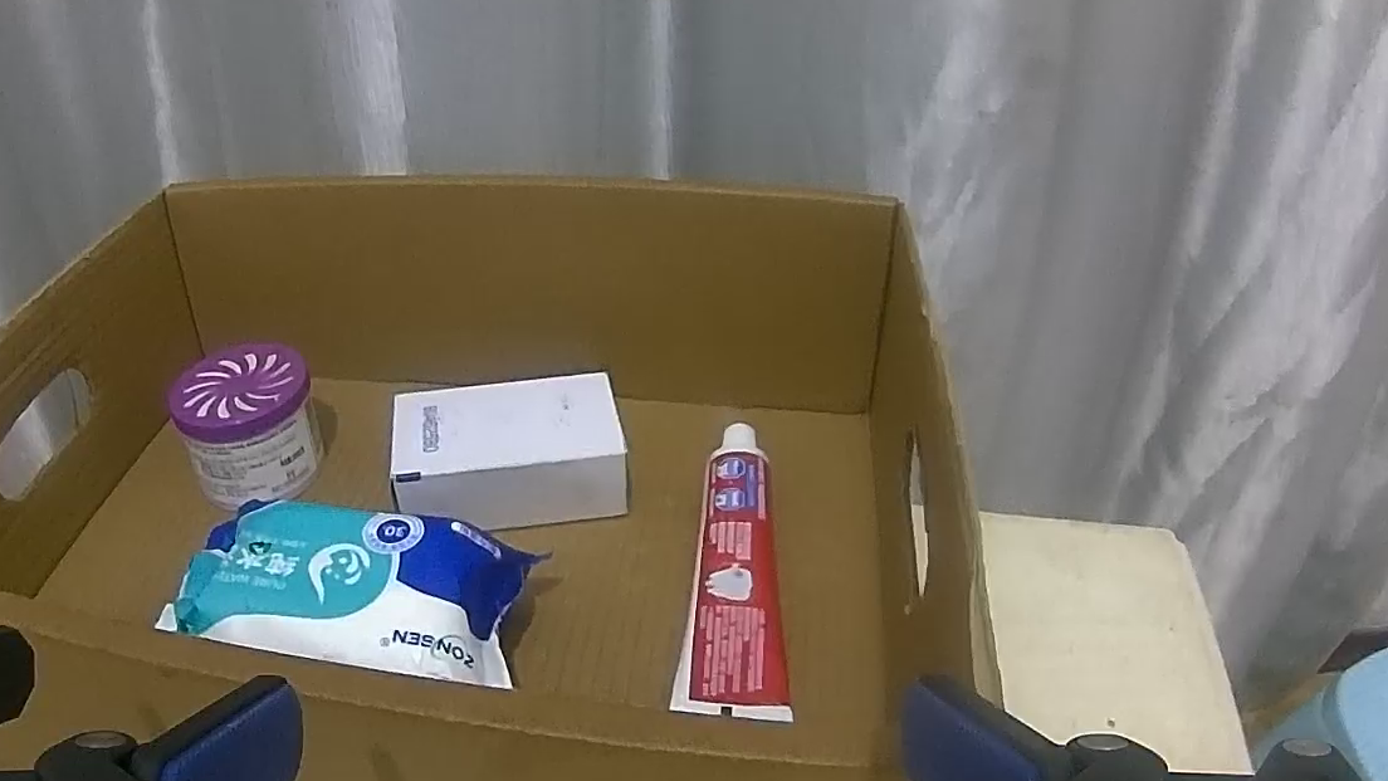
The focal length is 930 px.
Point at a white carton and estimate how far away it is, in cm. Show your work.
Location: (507, 445)
Edges: (390, 468), (627, 442)
Span in pixels = √((627 - 390)² + (468 - 442)²) = 238 px
True span ≈ 9.2 cm
Depth = focal length × true span / span in pixels = 930 × 9.2 / 238 = 35.9 cm
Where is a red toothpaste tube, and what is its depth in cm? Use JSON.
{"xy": [736, 577], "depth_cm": 32.4}
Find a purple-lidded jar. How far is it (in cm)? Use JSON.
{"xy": [245, 430], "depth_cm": 35.1}
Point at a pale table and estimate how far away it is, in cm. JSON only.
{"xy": [1104, 609], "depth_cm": 34.0}
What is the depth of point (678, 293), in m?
0.403
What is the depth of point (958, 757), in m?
0.104
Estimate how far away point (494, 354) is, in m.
0.429
